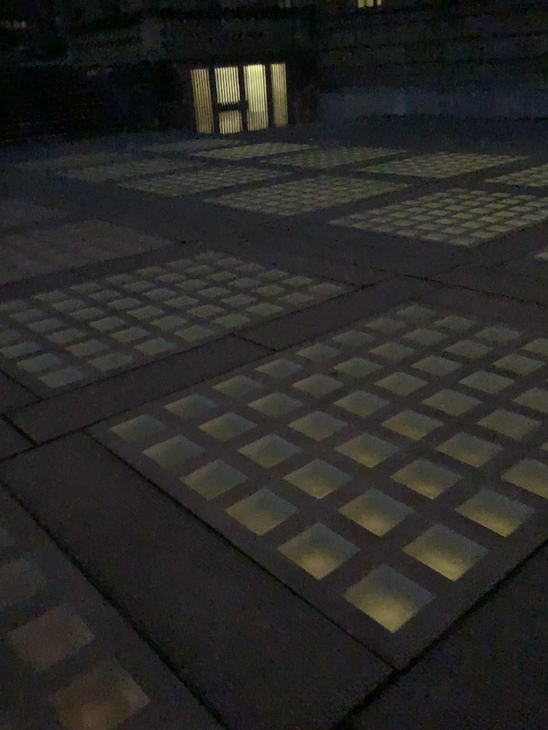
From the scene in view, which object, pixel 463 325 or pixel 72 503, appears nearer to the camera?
pixel 72 503

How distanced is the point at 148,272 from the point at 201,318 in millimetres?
1082

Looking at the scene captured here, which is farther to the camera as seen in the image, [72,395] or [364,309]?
[364,309]

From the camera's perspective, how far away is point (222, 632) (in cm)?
172

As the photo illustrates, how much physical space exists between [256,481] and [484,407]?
104 centimetres

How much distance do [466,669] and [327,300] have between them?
2766 millimetres

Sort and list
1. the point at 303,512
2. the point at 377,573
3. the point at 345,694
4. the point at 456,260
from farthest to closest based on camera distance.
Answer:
1. the point at 456,260
2. the point at 303,512
3. the point at 377,573
4. the point at 345,694

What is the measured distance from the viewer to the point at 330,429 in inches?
104

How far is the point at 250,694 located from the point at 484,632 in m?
0.61

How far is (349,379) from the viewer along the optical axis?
3.06 meters

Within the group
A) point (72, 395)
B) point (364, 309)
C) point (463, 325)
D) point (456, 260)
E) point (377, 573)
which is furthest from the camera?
point (456, 260)

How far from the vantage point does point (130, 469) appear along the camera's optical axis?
2.45 metres

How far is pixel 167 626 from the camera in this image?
175 cm

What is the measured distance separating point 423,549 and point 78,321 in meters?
2.70

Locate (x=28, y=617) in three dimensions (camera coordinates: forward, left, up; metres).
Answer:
(1.82, 0.67, -0.69)

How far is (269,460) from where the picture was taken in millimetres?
2468

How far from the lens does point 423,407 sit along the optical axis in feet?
9.09

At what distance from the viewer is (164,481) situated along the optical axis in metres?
2.36

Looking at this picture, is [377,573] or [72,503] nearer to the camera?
[377,573]

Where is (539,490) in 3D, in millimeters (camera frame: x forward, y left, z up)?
(2188, -884, -418)

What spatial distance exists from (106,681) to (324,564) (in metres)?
0.67

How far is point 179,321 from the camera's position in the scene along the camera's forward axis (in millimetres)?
3888

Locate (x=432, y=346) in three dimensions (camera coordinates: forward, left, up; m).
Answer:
(3.36, -0.81, 0.10)
